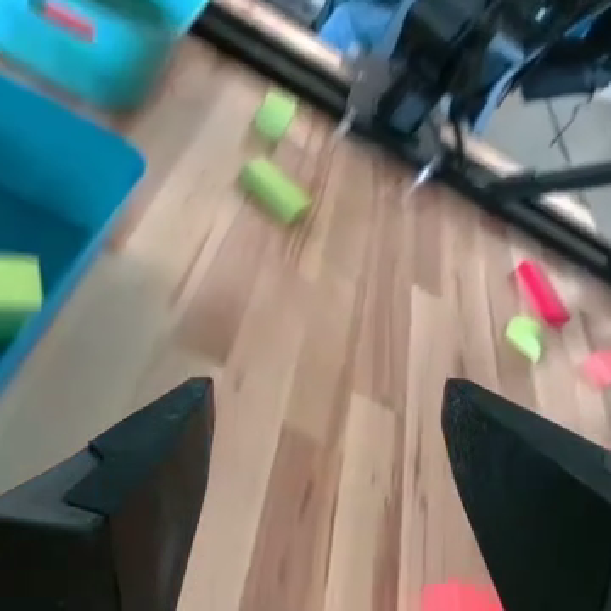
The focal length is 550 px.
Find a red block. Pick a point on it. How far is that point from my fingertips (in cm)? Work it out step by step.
Where the fingertips would meet: at (339, 407), depth ≈ 11.0 cm
Red block: at (543, 297), depth ≈ 57.2 cm
Ahead = object depth - fingertip depth = 57.2 - 11.0 = 46.2 cm
Right of the fingertips ≈ 25.6 cm
Down from the fingertips ≈ -3.3 cm
Total distance = √(ahead² + right² + down²) = √(46.2² + 25.6² + (-3.3)²) = 52.9 cm
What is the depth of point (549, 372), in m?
0.507
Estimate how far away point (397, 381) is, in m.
0.405
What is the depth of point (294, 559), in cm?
28.6
